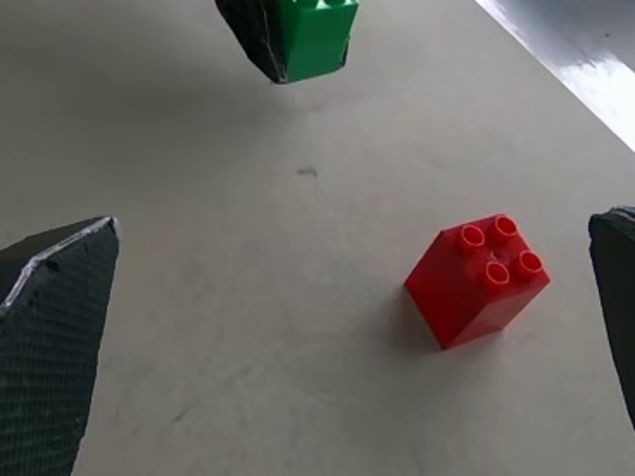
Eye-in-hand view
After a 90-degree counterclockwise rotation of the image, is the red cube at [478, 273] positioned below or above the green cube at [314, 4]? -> above
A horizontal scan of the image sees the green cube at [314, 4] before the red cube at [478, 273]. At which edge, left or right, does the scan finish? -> right
